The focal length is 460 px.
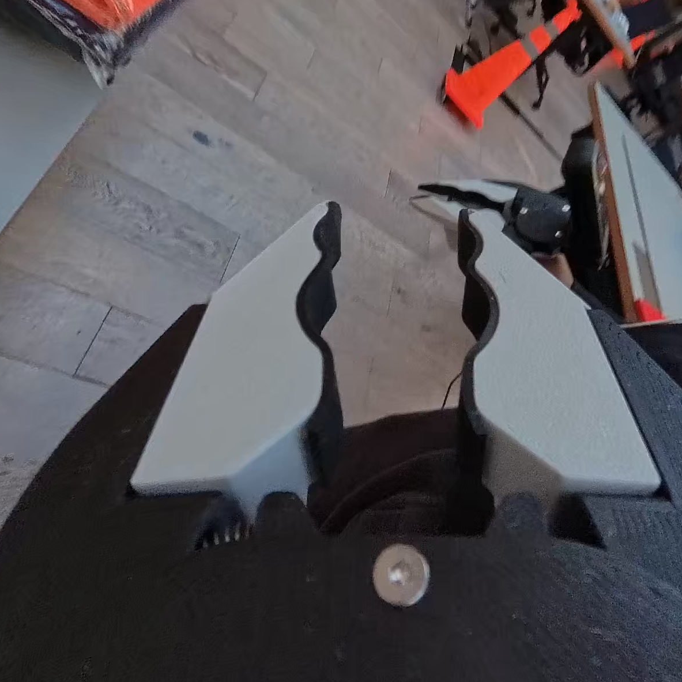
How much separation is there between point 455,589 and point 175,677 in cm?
2.8

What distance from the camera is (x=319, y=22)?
179.9 centimetres

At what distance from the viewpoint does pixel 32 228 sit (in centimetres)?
108.0

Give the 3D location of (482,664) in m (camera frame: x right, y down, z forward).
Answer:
(0.014, 0.030, 0.049)

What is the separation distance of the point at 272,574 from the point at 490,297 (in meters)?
0.063

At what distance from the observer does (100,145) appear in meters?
1.191

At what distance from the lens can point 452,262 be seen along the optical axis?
196.8cm

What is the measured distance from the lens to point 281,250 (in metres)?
0.111

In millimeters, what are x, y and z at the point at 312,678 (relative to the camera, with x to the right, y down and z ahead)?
(-2, 30, 50)

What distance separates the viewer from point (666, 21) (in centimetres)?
239.4

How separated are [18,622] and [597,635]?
0.060m

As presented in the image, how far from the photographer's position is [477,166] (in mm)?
2334

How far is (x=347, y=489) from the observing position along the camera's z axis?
44.5cm

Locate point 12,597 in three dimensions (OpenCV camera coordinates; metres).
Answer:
(-0.035, 0.027, 0.064)

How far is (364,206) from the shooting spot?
67.27 inches

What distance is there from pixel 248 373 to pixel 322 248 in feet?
0.132
